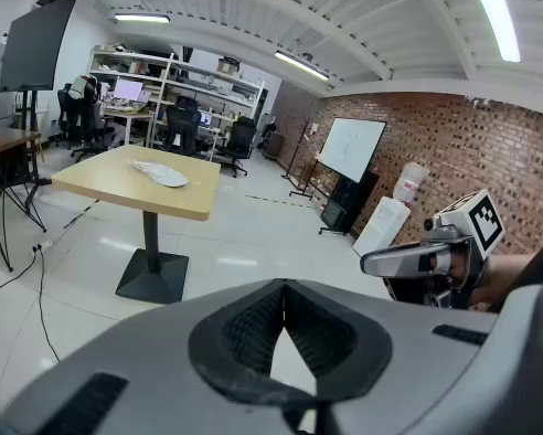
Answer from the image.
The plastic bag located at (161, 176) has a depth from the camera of 1.8 ft.
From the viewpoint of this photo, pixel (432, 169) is 4.7 ft away.
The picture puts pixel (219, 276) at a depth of 3.9 ft.
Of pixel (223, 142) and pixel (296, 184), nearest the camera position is pixel (223, 142).
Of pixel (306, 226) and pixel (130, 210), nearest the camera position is pixel (130, 210).
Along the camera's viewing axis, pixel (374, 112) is 7.2 ft out.
